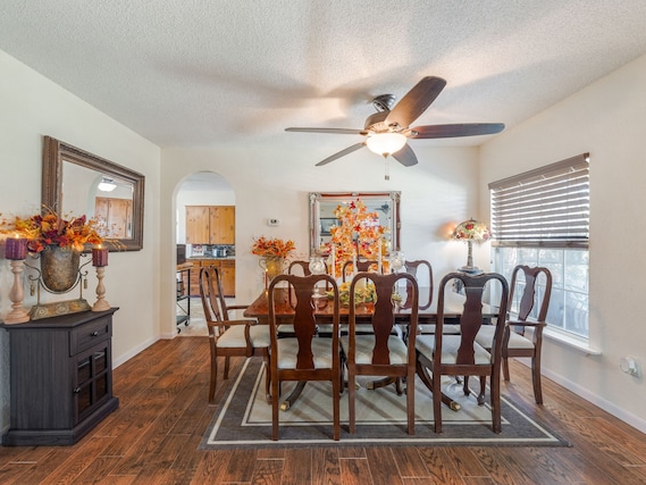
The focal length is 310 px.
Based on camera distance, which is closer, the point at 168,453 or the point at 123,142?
the point at 168,453

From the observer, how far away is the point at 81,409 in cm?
196

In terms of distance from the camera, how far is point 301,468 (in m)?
1.71

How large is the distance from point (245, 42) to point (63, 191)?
71.7 inches

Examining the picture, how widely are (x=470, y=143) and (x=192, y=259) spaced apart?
5.81 m

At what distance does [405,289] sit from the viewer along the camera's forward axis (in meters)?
3.19

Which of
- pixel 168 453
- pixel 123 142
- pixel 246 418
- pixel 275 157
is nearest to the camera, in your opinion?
pixel 168 453

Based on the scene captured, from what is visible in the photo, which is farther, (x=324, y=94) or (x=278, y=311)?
(x=324, y=94)

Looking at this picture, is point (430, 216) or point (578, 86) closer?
point (578, 86)

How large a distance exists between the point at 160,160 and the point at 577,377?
4878 mm

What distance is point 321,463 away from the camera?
175cm

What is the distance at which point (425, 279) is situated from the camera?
4.13m

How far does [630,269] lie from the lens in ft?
7.30

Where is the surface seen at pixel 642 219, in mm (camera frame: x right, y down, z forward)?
(2105, -151, 2150)

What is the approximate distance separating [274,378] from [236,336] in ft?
2.08

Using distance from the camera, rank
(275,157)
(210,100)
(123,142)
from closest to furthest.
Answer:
(210,100) → (123,142) → (275,157)

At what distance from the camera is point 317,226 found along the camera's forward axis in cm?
407

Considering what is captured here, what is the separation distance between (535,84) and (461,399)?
2.52m

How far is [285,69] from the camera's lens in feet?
7.07

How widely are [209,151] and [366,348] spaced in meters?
3.21

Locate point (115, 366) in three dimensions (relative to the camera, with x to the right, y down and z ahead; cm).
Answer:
(-208, 123, 300)

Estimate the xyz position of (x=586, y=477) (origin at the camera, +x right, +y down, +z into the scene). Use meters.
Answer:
(1.39, 1.24, 1.70)

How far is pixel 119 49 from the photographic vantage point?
189cm
